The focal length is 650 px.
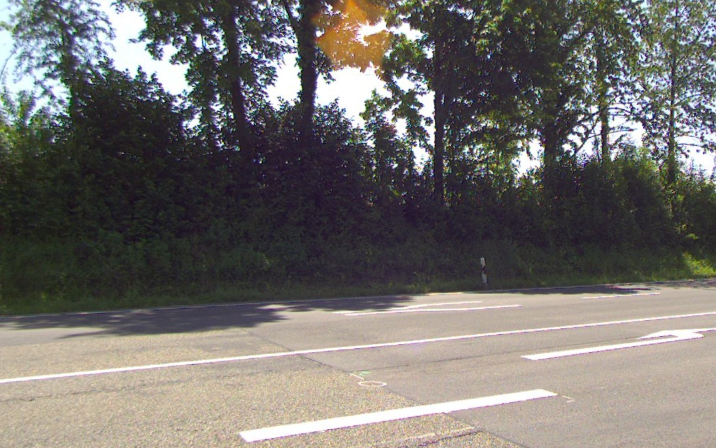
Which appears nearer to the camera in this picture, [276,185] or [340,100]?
[276,185]

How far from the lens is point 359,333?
905cm

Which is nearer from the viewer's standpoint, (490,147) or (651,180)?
(490,147)

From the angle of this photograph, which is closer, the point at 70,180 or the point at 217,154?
the point at 70,180

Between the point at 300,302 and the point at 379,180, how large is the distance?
11.5 metres

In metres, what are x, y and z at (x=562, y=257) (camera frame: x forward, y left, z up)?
(25.85, -8.23, -1.30)

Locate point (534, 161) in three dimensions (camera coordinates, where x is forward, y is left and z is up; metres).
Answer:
(31.03, -8.52, 2.89)

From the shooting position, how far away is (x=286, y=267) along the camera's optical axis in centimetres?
1943

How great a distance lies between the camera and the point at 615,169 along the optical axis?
30.9 meters

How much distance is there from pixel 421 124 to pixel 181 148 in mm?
10156

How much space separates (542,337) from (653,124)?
23909 mm

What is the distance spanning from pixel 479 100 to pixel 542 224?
5738mm

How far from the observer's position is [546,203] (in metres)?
27.3

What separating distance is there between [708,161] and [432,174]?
62.6ft

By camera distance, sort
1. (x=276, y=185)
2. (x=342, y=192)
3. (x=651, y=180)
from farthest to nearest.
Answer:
1. (x=651, y=180)
2. (x=342, y=192)
3. (x=276, y=185)

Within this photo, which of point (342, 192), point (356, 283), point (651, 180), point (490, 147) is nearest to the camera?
point (356, 283)

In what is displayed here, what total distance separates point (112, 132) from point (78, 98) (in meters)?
1.39

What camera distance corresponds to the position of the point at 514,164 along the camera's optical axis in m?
28.0

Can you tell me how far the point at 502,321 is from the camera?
33.8 feet

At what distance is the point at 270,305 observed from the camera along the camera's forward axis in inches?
495

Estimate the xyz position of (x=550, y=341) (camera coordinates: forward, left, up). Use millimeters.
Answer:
(8437, -2533, -1487)

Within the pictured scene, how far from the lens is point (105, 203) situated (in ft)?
60.4

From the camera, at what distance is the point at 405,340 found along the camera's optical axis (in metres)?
8.53
